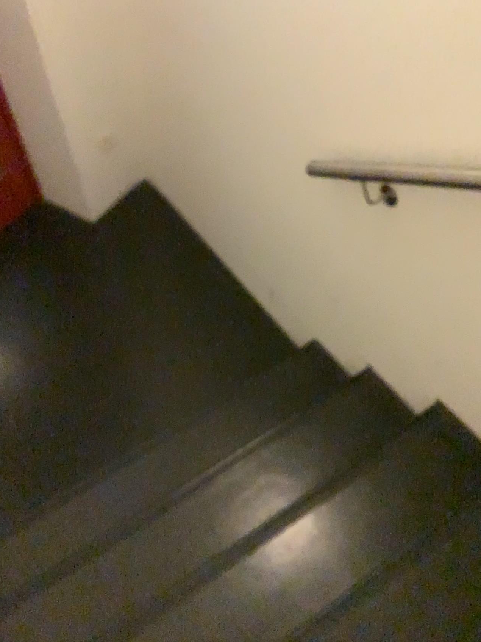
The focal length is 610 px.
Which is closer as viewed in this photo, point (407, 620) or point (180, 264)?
point (407, 620)

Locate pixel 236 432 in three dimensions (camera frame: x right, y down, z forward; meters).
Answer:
(-0.01, 0.37, 2.06)

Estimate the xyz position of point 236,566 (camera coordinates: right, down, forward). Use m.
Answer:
(-0.01, 0.61, 1.53)

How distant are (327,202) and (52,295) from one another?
1.44 metres

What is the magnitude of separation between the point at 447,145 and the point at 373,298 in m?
0.65

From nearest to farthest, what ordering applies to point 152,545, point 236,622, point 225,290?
point 236,622 < point 152,545 < point 225,290

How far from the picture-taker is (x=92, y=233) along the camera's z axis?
9.57 ft

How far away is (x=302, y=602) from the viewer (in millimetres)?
1460

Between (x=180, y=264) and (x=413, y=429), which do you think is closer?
(x=413, y=429)

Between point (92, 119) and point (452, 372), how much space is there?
185cm

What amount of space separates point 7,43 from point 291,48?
4.20 ft

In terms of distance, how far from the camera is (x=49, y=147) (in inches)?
106

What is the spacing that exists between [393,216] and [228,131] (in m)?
0.79

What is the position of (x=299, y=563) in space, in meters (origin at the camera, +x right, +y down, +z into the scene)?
(0.15, 0.60, 1.53)

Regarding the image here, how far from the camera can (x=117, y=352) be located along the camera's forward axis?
252cm

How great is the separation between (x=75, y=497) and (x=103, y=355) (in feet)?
2.14

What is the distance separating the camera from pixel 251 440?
192 centimetres

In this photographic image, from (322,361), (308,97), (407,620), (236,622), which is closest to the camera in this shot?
(407,620)

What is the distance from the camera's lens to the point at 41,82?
2.40 m

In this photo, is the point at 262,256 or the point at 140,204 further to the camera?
the point at 140,204

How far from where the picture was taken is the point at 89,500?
78.3 inches

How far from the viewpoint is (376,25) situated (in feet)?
4.14

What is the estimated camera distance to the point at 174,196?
2915mm
